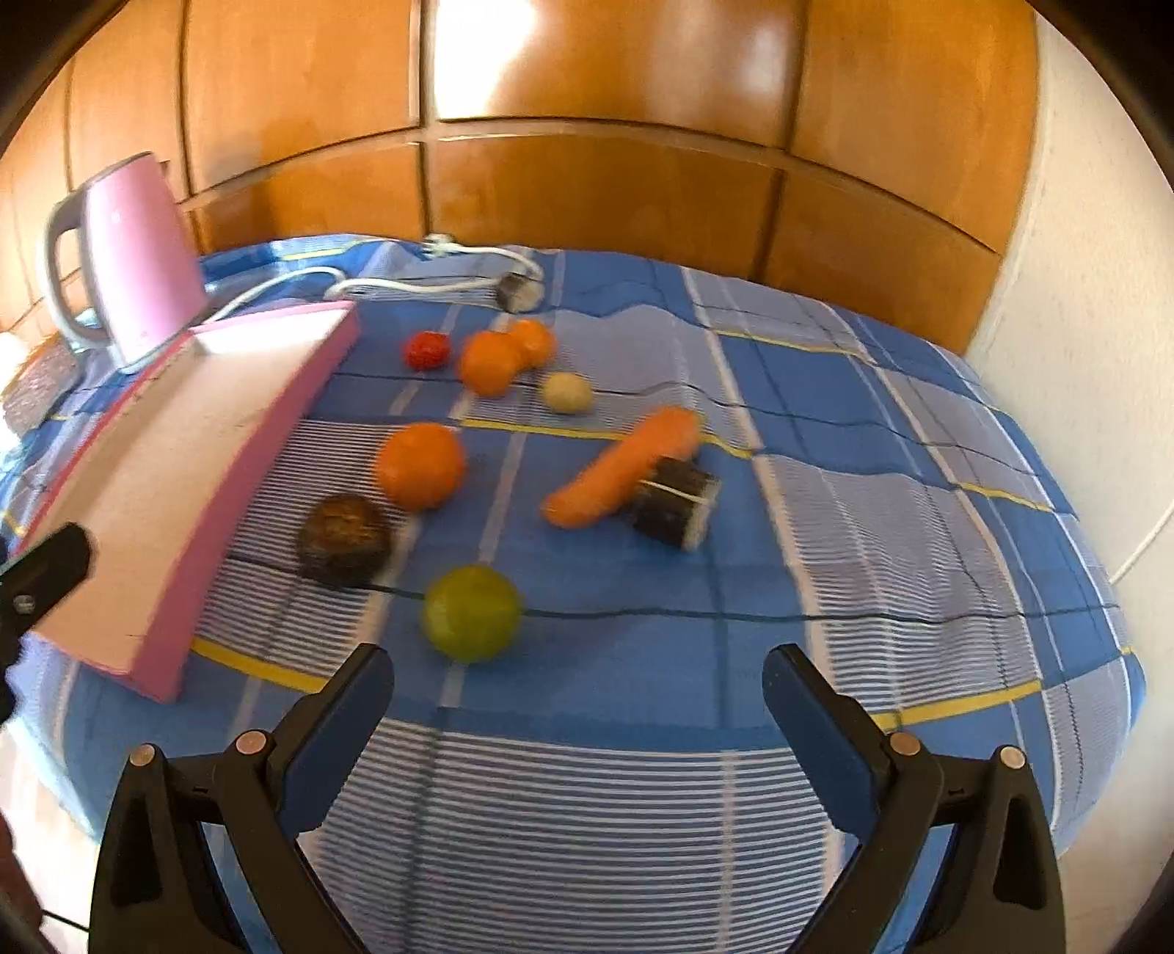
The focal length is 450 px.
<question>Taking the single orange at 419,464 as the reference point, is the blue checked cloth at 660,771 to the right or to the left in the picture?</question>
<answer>right</answer>
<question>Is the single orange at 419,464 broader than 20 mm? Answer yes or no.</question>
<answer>yes</answer>
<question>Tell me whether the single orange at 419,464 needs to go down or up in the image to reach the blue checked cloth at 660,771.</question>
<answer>down</answer>
